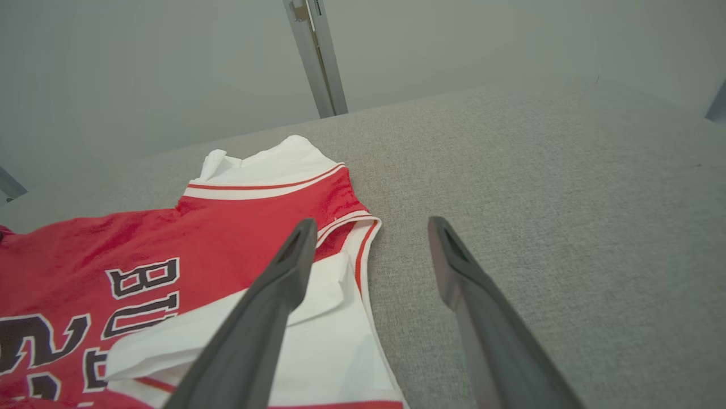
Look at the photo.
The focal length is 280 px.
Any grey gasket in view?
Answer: No.
At which pixel can you see a metal post, and how far away, in mm?
Answer: <315, 57>, 629 mm
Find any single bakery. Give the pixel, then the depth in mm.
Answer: No single bakery in view, so I can't say.
Please determine how far apart the surface at <304, 333> and the surface at <569, 239> are. Report lengths in mm.
Answer: It's about 173 mm.
Find the distance between the surface at <463, 229> and the camera. Report lengths in mm.
Answer: That's 197 mm.
